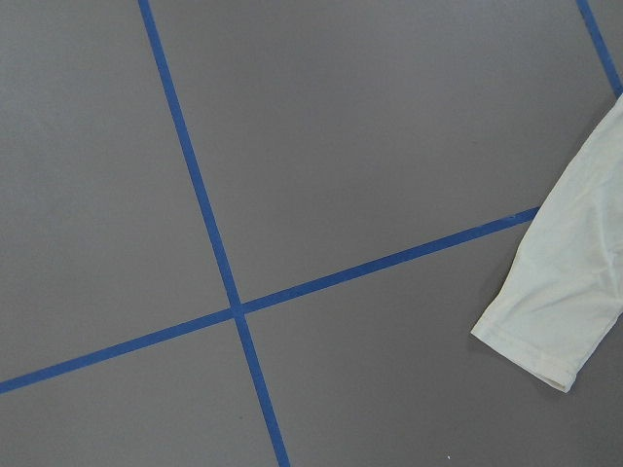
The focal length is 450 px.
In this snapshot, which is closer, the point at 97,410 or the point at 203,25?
the point at 97,410

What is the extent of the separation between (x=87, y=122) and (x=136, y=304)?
18.2 cm

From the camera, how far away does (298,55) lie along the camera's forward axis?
1.422 feet

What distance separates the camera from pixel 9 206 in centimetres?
43.2

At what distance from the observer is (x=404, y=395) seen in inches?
15.84

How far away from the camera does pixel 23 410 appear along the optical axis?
414 millimetres

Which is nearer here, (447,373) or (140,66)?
(447,373)

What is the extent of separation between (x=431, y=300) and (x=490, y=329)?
56 mm

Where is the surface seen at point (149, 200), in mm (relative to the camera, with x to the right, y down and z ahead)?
(-153, -33, 427)

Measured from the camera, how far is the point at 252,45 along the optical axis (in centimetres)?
43.6

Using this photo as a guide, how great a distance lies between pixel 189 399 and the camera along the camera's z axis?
1.341 ft

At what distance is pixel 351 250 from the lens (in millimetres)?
415

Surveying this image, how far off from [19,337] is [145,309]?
4.78 inches

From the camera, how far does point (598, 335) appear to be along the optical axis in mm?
397

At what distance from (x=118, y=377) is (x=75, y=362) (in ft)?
0.14

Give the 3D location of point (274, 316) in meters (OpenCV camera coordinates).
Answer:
(-0.034, 0.073, 0.413)

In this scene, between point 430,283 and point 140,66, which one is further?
point 140,66

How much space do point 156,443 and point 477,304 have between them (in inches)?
12.39

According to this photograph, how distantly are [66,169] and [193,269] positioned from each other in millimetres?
157

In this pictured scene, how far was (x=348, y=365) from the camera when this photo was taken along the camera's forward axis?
406 millimetres

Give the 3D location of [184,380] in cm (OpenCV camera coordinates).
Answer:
(-11.6, 13.1, 41.1)
